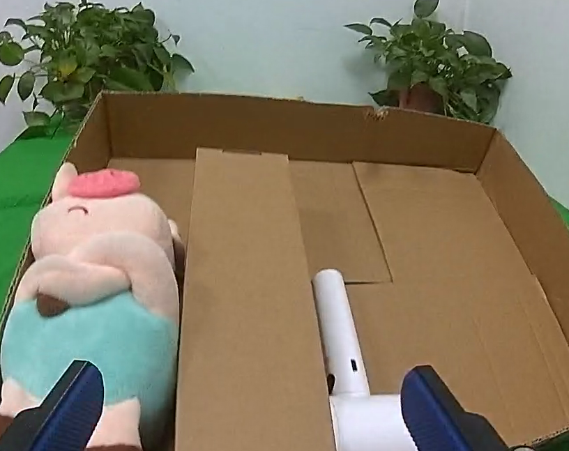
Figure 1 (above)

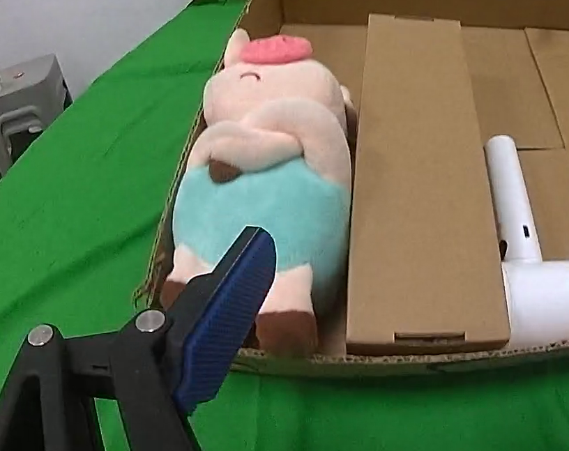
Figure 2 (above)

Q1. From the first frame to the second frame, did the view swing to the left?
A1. yes

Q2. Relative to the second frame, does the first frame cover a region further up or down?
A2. up

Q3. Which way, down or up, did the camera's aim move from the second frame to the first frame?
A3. up

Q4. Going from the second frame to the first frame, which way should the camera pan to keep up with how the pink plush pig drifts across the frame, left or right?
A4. left

